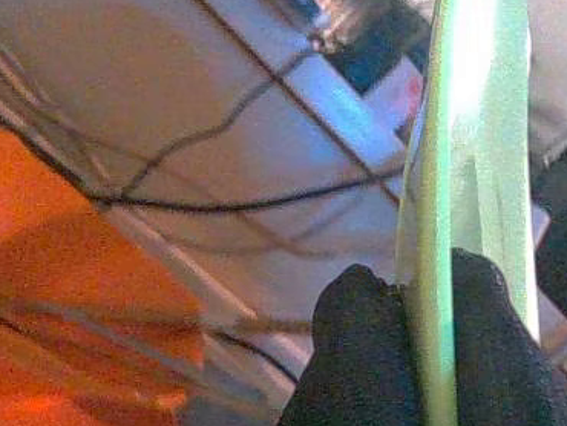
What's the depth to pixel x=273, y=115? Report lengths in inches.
19.8
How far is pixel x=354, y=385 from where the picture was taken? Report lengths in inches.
2.5
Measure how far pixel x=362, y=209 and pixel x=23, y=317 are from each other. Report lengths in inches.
11.3
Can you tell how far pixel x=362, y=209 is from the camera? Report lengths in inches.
20.6
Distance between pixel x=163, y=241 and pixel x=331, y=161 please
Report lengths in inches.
6.1
